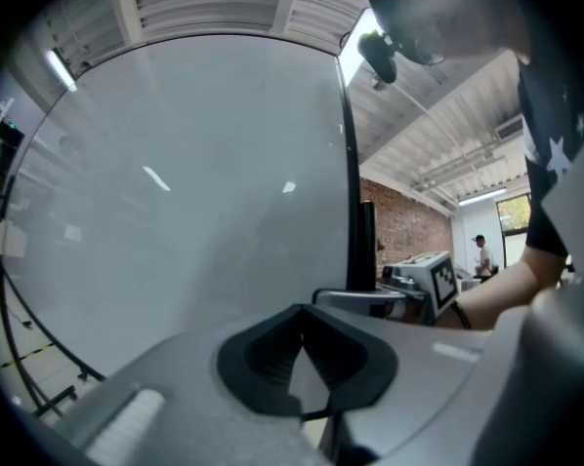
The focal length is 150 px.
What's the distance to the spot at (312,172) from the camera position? 17.7 centimetres
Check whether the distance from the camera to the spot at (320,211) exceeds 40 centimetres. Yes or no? No
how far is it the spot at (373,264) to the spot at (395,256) 206.9 centimetres
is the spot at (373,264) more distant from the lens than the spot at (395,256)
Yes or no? No
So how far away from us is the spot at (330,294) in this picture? 14.4 centimetres
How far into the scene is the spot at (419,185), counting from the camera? 188.4 centimetres
